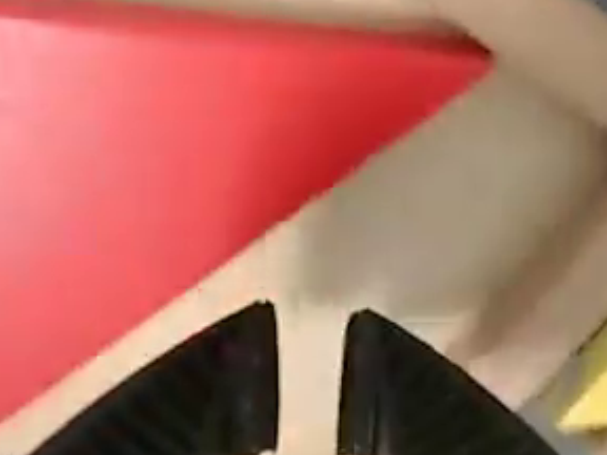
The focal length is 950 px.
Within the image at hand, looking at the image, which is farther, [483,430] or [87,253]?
[87,253]

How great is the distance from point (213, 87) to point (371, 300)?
38mm

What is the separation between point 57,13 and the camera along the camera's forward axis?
111mm

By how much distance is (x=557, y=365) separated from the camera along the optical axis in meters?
0.126

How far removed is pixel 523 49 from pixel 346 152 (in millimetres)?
24

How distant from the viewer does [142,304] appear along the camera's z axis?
127mm

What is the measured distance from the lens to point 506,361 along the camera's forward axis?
0.413 feet

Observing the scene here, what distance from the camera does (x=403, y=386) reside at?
0.358ft

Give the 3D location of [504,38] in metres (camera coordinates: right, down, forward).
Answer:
(0.023, -0.022, 0.108)

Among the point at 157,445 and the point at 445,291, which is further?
the point at 445,291

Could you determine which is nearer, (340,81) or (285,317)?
(340,81)

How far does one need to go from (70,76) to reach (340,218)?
38 mm

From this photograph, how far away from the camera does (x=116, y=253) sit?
123 mm

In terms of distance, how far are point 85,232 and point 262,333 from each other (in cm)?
2.6

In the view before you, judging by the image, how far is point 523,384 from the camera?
128mm

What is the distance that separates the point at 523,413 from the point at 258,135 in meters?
0.060

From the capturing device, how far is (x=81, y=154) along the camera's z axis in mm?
117

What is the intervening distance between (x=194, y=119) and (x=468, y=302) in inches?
1.79

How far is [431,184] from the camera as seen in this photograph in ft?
0.402

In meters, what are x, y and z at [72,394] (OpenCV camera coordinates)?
(-0.033, 0.024, 0.142)

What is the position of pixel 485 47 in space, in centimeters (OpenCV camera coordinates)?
(2.2, -2.1, 11.1)
